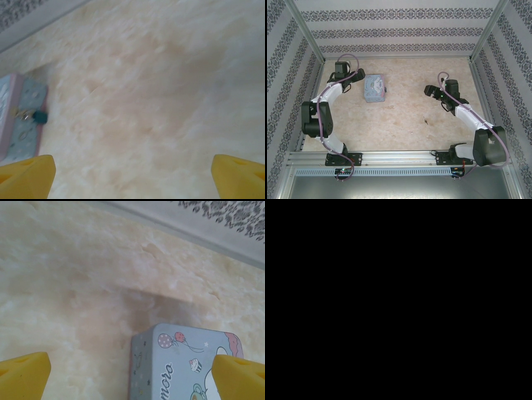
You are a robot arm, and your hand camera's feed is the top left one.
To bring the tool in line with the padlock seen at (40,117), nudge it left.
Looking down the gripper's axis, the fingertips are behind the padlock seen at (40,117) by 22 centimeters.
